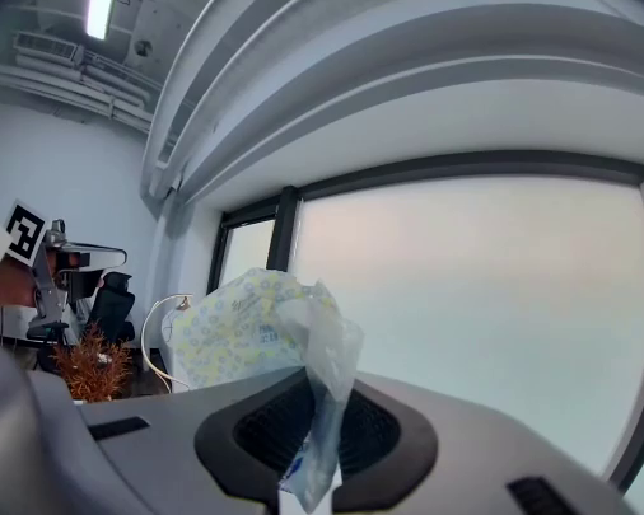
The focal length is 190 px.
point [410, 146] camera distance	24.4 inches.
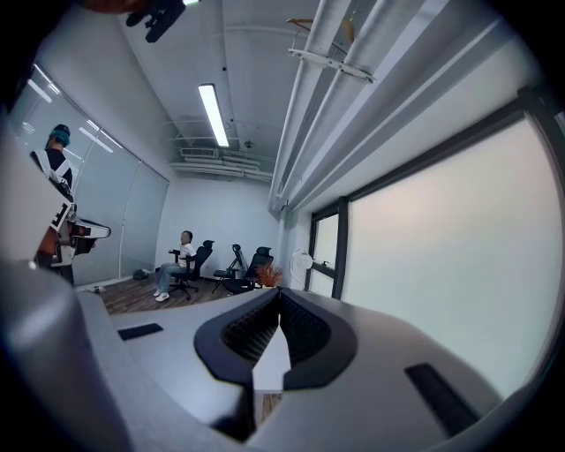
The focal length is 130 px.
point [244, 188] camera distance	129.3 inches.
